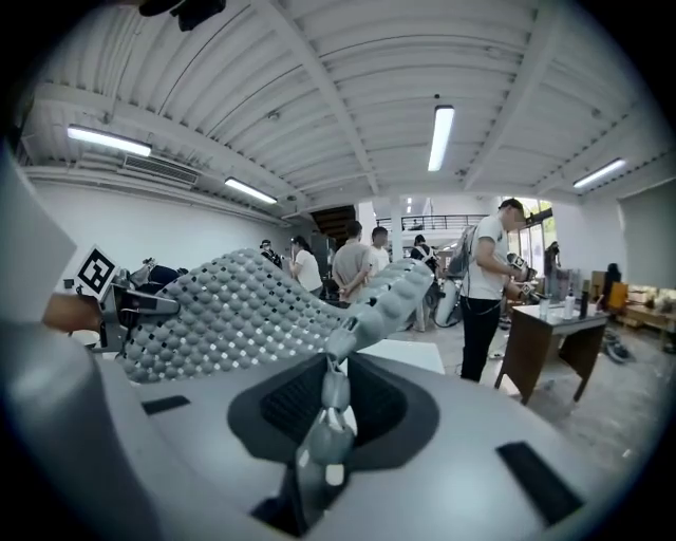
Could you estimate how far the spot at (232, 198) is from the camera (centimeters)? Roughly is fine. Depth: 309 cm.
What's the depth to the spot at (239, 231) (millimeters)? Somewhere near 3509 mm.
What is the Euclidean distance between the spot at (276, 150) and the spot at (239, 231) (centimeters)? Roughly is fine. 238 cm
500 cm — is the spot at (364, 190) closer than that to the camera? yes
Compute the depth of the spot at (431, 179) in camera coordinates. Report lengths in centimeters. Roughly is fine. Depth: 266 cm.
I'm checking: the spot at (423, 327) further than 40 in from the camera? yes
